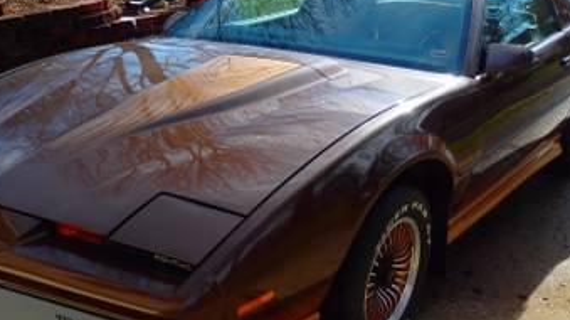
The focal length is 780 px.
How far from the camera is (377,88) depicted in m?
2.89

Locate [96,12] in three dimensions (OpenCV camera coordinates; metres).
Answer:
(-1.51, -1.18, 6.17)

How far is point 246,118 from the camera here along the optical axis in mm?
2564

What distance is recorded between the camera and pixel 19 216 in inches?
82.2

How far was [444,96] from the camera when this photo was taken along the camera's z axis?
295 cm

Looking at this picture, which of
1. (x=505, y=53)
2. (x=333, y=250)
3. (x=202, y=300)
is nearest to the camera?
(x=202, y=300)

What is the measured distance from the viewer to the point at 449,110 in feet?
9.67

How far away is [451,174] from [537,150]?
122cm

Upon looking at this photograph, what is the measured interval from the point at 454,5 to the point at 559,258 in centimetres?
128

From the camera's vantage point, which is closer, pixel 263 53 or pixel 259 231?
pixel 259 231

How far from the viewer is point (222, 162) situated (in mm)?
2276

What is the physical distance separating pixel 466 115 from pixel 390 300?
798mm

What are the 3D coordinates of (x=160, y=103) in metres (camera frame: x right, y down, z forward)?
(-0.43, -0.19, 2.66)

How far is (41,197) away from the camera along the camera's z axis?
213cm

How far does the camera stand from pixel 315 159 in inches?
91.0

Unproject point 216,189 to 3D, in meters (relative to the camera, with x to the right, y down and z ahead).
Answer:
(-0.19, 0.08, 2.15)

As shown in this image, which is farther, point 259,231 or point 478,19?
point 478,19

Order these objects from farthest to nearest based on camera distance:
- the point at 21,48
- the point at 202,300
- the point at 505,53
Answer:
the point at 21,48
the point at 505,53
the point at 202,300

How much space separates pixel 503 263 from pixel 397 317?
1022 millimetres

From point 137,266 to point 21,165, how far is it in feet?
1.87

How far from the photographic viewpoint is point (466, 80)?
3131 mm

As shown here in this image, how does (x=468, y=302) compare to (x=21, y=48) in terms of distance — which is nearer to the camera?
(x=468, y=302)

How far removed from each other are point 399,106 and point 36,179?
126 cm
